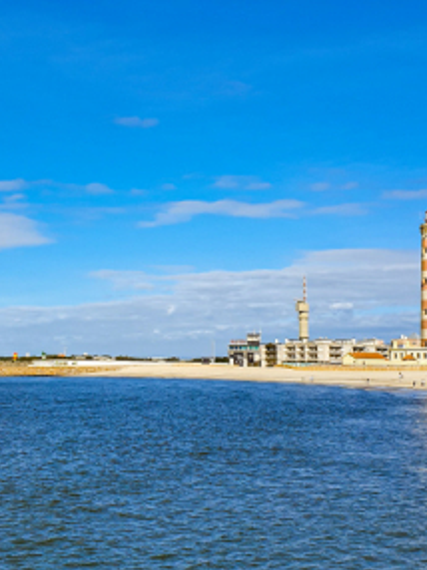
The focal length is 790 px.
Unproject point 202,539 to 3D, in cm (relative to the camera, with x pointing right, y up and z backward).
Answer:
(-39, -797, -2489)

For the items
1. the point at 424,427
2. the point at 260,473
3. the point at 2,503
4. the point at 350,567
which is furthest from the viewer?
the point at 424,427

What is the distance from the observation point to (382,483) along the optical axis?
36766mm

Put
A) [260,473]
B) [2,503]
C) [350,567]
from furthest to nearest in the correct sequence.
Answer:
[260,473], [2,503], [350,567]

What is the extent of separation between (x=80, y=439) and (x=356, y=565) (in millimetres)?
33082

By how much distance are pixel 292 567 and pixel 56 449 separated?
27.5 metres

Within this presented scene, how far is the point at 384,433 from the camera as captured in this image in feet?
196

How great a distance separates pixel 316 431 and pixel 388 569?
125ft

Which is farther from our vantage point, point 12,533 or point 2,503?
point 2,503

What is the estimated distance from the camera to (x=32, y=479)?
117 ft

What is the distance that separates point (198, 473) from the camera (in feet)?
126

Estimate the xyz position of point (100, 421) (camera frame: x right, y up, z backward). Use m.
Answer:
(-9.83, -12.01, -68.00)

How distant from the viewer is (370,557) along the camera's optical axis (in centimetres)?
2343

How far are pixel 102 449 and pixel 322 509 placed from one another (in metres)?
20.7

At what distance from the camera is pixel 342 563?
22632 millimetres

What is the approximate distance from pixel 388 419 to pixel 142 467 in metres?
37.1

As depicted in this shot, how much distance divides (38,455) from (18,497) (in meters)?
13.3

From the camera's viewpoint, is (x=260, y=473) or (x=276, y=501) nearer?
(x=276, y=501)

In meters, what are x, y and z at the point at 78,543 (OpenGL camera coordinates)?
(-4.11, -7.89, -23.84)

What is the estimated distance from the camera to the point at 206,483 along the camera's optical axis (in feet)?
116

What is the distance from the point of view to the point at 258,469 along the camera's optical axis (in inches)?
1578

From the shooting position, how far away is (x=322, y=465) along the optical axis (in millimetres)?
41648

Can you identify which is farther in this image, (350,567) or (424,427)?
(424,427)
